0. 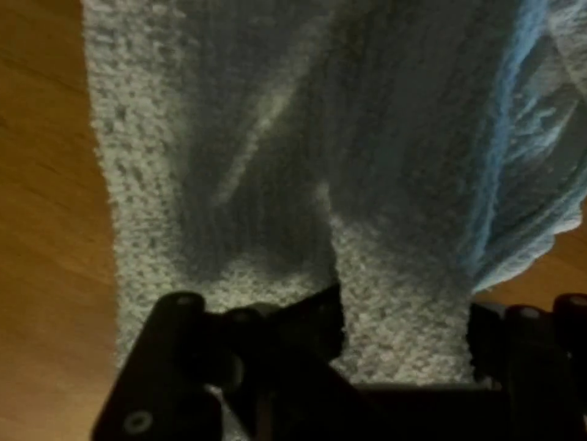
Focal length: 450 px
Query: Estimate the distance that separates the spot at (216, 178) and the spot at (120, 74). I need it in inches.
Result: 1.6 in
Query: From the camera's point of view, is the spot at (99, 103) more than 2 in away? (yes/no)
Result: yes
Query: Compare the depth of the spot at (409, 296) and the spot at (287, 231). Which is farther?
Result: the spot at (287, 231)
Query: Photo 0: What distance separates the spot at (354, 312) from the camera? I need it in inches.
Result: 5.0 in
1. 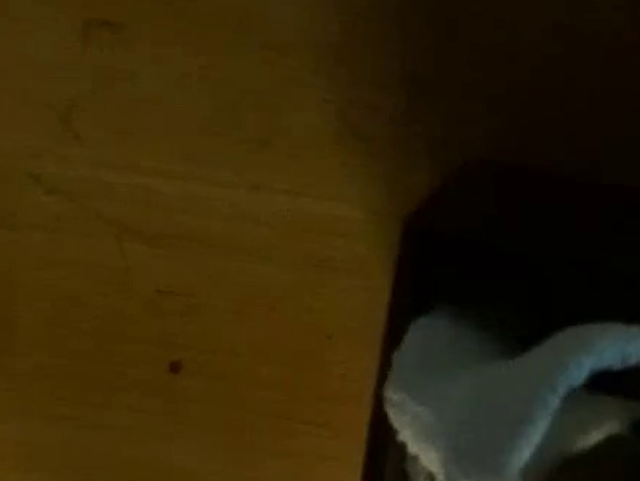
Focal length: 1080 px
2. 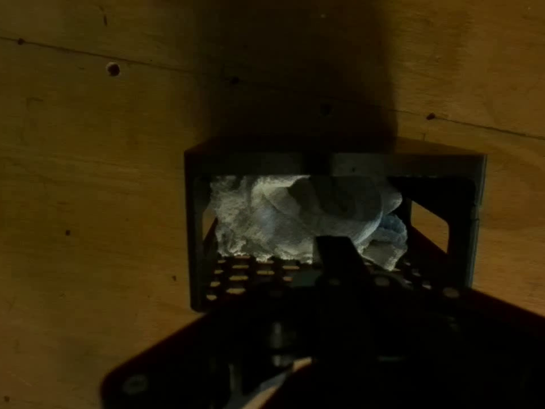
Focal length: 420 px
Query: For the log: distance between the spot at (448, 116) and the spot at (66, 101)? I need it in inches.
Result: 11.2 in
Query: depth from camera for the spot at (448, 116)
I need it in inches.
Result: 12.2 in
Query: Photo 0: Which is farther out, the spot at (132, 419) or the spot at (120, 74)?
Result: the spot at (120, 74)
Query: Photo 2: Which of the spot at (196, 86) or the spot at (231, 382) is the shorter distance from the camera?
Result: the spot at (231, 382)
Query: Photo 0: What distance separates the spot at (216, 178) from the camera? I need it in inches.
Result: 5.5 in
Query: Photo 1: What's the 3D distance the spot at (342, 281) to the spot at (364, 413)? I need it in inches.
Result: 1.7 in
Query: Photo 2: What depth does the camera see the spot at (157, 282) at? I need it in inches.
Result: 13.4 in
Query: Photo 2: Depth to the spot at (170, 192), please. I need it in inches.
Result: 12.8 in
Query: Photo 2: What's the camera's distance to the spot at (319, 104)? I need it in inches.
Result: 12.1 in
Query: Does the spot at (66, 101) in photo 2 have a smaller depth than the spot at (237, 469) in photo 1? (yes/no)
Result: yes
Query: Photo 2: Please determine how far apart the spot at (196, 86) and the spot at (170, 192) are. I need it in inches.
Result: 3.3 in
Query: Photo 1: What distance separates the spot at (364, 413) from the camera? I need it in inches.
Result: 13.4 in
